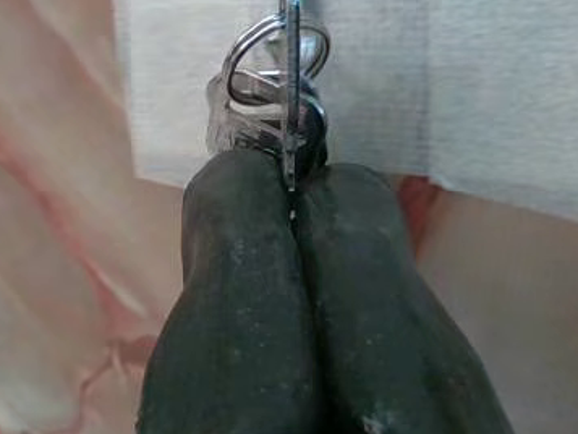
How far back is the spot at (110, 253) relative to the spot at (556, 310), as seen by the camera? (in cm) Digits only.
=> 5.5
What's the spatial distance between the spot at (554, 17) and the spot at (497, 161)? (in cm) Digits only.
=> 2.4
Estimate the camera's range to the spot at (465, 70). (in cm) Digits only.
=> 10.3
